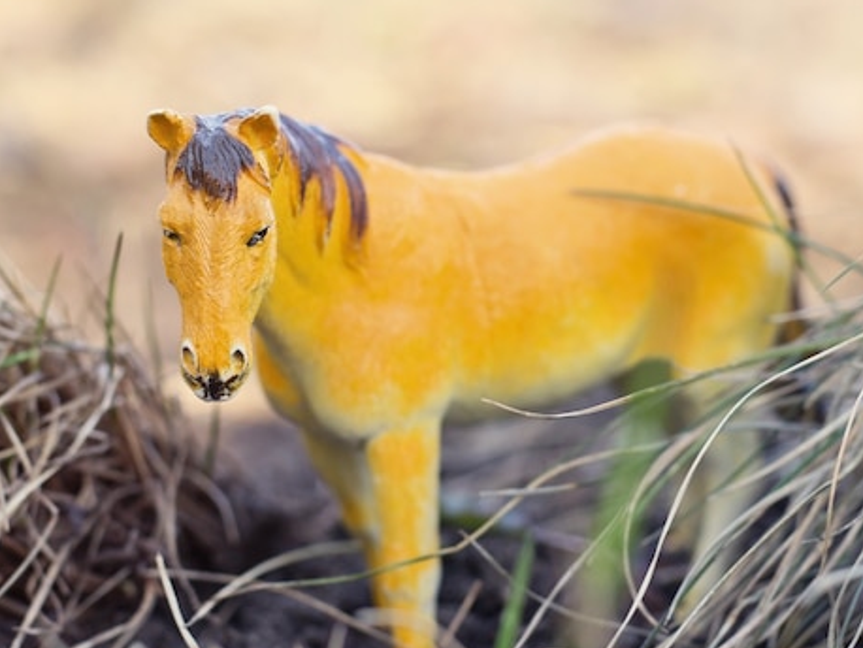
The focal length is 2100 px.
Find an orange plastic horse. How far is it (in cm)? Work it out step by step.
Location: (453, 300)
Endpoints: (181, 311), (792, 277)
Apparent size = sqrt((792 - 181)^2 + (311 - 277)^2) = 612 px
Actual size: about 9.5 cm
Depth = focal length * actual size / apparent size = 2100 * 9.5 / 612 = 32.6 cm
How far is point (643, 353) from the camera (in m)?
0.35
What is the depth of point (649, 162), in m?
0.35
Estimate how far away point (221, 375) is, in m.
0.29
